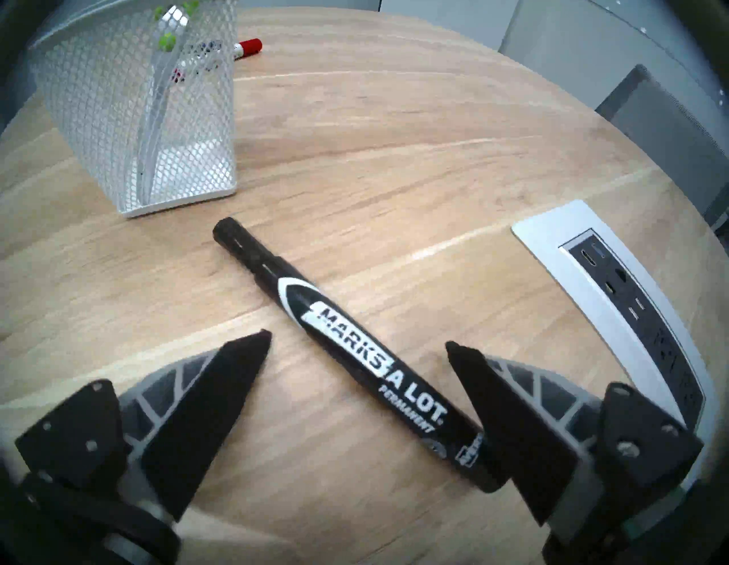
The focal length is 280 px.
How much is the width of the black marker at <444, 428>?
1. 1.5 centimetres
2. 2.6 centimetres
1
